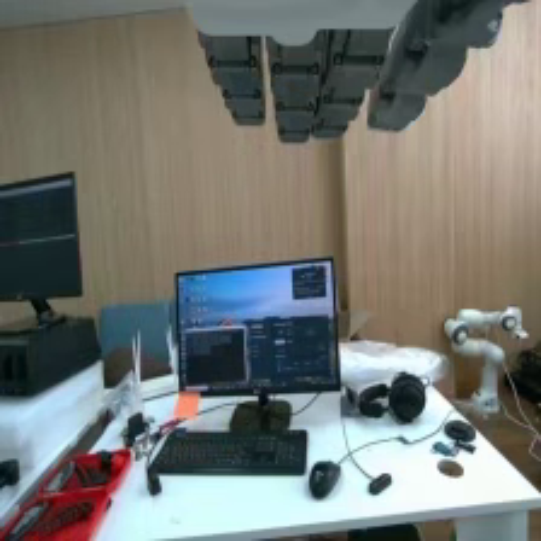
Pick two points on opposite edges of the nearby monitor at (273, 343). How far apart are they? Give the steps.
Physical size ≈ 53.1 cm
Opposite edges: (180, 349), (337, 340)
Size in pixels = √((337 - 180)² + (349 - 340)²) = 157 px
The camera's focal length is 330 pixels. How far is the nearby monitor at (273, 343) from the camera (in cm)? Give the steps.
Distance from the camera = focal length × physical size / size in pixels = 330 × 53.1 / 157 = 111.6 cm
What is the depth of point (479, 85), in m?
2.62
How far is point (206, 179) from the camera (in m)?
2.79
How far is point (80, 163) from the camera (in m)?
2.76
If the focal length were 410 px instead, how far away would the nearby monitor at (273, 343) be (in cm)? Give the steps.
Distance from the camera = focal length × physical size / size in pixels = 410 × 53.1 / 157 = 138.7 cm
